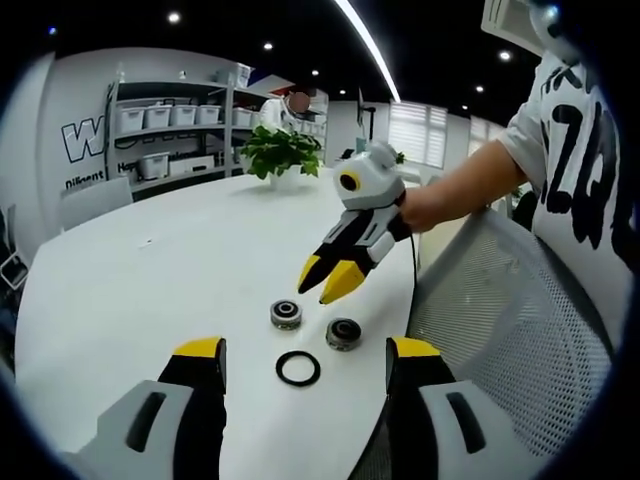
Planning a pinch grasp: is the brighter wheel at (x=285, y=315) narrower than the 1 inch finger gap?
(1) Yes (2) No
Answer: 2
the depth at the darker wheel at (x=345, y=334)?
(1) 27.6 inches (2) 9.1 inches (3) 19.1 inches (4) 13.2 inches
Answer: 2
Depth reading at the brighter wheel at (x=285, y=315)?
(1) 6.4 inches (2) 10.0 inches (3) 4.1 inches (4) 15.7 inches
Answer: 2
